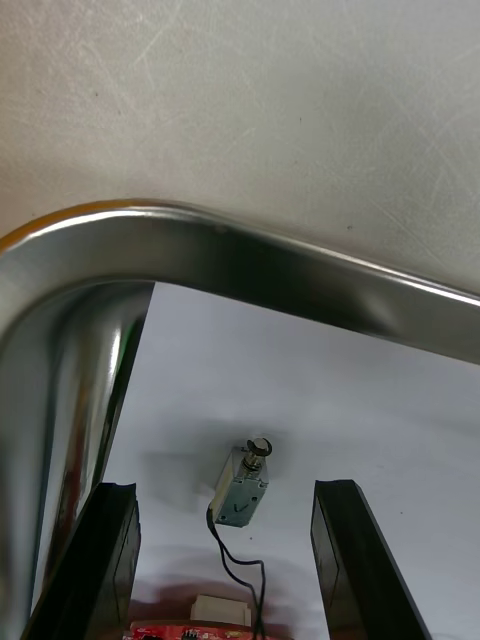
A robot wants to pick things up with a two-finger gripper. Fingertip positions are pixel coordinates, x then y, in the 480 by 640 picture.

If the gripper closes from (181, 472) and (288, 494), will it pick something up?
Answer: Yes

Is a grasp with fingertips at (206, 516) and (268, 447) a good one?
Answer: No

